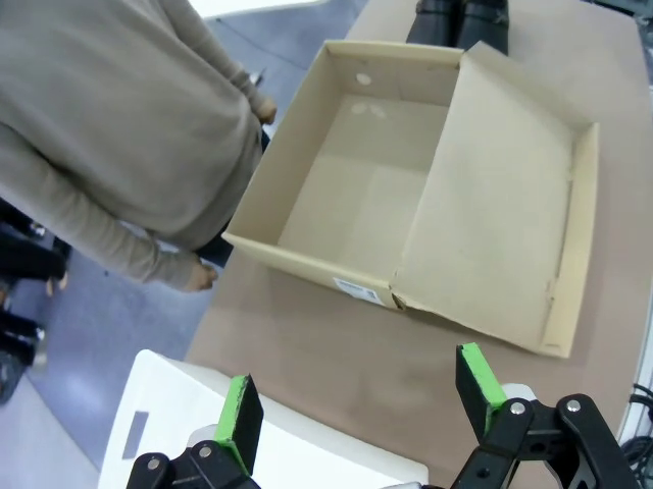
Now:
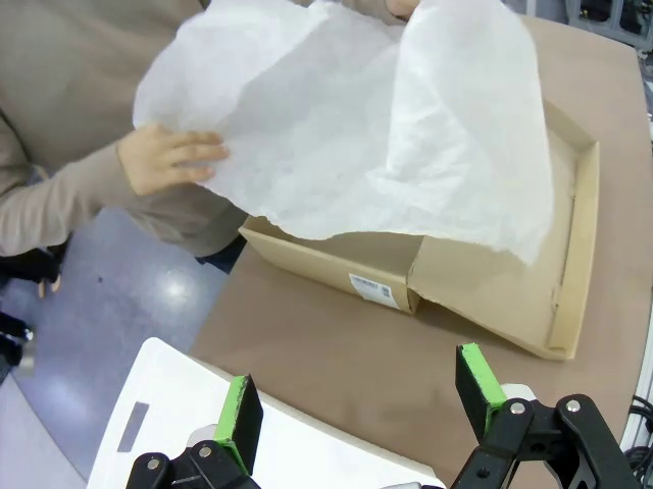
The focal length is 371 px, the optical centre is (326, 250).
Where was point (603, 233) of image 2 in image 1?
[602, 221]
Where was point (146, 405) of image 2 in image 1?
[146, 413]
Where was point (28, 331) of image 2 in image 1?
[39, 330]
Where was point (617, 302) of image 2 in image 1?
[616, 293]
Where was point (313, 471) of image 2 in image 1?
[310, 469]
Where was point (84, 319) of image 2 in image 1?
[93, 314]
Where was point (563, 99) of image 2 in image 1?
[559, 76]
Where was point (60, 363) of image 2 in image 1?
[72, 359]
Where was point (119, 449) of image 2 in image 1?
[124, 455]
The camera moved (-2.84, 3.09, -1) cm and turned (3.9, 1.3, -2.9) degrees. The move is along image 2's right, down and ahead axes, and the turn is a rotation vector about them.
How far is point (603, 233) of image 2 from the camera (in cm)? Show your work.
In image 1: (602, 221)
Lens distortion: too large to triangulate
Depth by eye ≈ 42.2 cm
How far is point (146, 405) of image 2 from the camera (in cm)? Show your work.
In image 1: (146, 413)
Lens distortion: too large to triangulate
Depth by eye ≈ 42.5 cm
